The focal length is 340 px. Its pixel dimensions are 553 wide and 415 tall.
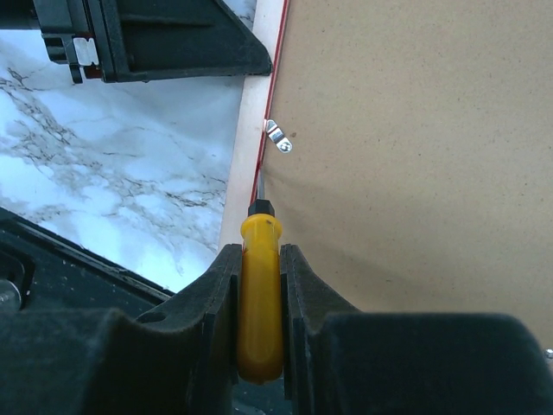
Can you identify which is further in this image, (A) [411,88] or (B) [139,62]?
(A) [411,88]

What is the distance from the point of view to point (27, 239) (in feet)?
0.874

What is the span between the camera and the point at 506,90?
0.586 ft

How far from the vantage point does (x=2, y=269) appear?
267 mm

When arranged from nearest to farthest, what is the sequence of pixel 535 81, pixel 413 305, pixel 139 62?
1. pixel 139 62
2. pixel 535 81
3. pixel 413 305

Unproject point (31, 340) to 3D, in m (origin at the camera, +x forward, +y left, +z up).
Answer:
(0.032, 0.024, -0.013)

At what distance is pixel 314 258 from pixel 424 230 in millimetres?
70

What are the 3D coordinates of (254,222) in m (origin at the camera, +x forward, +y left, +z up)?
(0.149, 0.011, -0.006)

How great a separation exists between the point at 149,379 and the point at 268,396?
4.5 centimetres

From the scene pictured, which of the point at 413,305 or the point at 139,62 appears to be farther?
the point at 413,305

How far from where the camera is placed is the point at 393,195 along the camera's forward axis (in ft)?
0.665

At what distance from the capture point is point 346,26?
0.620 feet

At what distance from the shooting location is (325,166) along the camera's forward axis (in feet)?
0.674

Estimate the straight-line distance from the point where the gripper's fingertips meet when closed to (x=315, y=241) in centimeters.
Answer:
7.4

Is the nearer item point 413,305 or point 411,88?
point 411,88

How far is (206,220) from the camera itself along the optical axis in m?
0.233

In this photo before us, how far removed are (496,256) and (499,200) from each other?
3.4cm

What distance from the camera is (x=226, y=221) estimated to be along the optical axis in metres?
0.216

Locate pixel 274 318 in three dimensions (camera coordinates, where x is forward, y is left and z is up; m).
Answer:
(0.072, 0.001, -0.023)

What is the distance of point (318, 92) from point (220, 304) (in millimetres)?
152

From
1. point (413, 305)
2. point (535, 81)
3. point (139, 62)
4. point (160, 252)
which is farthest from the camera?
point (160, 252)

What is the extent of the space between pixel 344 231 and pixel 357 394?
185 mm

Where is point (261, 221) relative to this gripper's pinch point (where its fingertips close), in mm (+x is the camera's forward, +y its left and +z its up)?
(1, 2, 14)

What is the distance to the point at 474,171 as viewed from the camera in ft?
0.621

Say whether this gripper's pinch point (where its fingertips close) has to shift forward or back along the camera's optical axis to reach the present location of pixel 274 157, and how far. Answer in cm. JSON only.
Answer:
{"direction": "forward", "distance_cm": 6.1}

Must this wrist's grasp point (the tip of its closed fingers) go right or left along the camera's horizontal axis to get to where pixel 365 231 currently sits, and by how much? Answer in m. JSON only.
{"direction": "right", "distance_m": 0.060}

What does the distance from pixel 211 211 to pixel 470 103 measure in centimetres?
16.9
